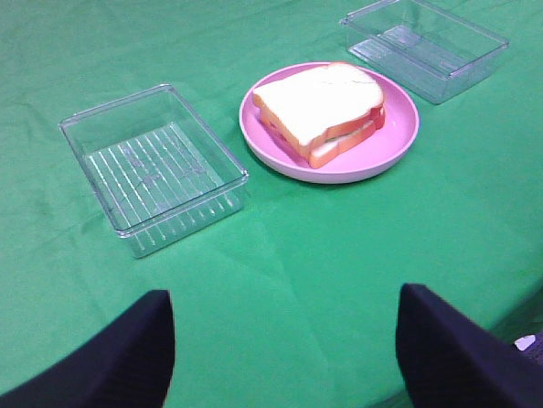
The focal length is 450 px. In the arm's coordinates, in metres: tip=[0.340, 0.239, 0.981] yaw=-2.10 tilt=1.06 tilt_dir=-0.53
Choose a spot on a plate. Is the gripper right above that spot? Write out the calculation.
Plate: pixel (370, 157)
Spot straight below the gripper: below the picture
Error right in the picture ≈ 0.109 m
Error up in the picture ≈ 0.317 m
Picture right, in the arm's axes = (cos(yaw), sin(yaw)) = (cos(-2.10), sin(-2.10)) = (-0.505, -0.863)
Picture up, in the arm's axes = (-sin(yaw), cos(yaw)) = (0.863, -0.505)
Move = error right · picture right + error up · picture up = 0.109 · (-0.505, -0.863) + 0.317 · (0.863, -0.505) = (0.219, -0.254) m
Target = tip + move = (0.340, 0.239) + (0.219, -0.254) = (0.559, -0.015) m
Length of the move = √(0.219² + (-0.254)²) = 0.335 m
Lined up (within 0.02 m)? 0.335 ≥ 0.02, so no
